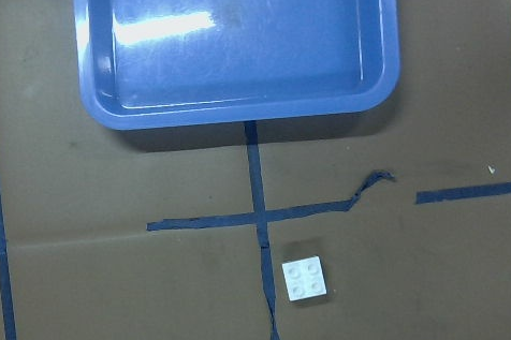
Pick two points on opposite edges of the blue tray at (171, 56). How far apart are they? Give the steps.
Physical span ≈ 26.3 cm
Edges: (78, 59), (398, 59)
Span in pixels = 398 − 78 = 320 px
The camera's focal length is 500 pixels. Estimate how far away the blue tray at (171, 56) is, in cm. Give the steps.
Depth = focal length × physical span / span in pixels = 500 × 26.3 / 320 = 41.1 cm
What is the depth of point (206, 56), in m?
0.44
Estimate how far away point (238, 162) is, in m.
0.44
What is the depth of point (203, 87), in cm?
43.9
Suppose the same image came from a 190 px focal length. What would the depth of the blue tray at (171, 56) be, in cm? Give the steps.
Depth = focal length × physical span / span in pixels = 190 × 26.3 / 320 = 15.6 cm
